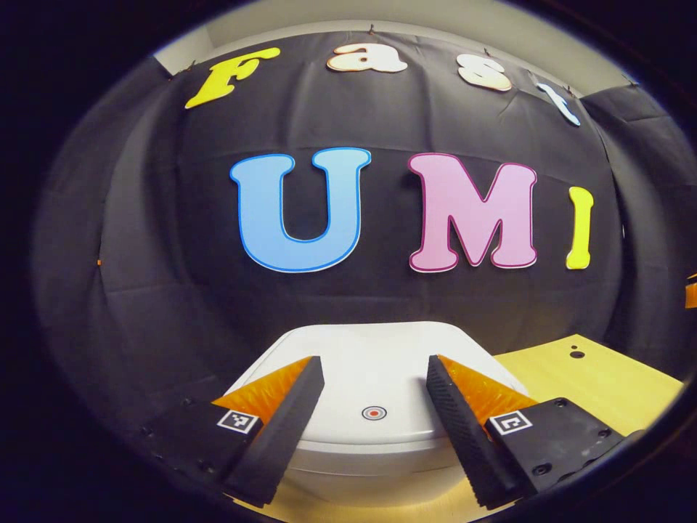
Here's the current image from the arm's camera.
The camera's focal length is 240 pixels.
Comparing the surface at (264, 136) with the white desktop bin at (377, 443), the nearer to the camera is the white desktop bin at (377, 443).
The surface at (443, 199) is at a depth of 476mm.
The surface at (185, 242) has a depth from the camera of 554mm.
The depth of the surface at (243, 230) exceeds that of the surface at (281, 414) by 452mm.
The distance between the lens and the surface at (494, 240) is 484mm.
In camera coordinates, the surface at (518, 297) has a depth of 509mm.
